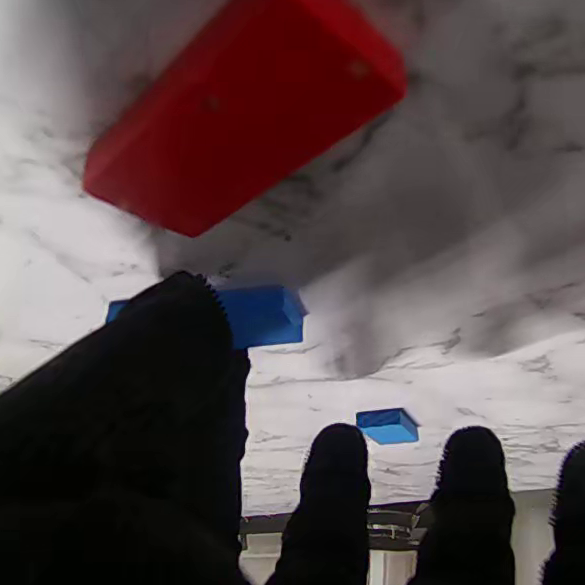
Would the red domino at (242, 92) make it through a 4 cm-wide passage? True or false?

True

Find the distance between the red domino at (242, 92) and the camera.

0.062 m

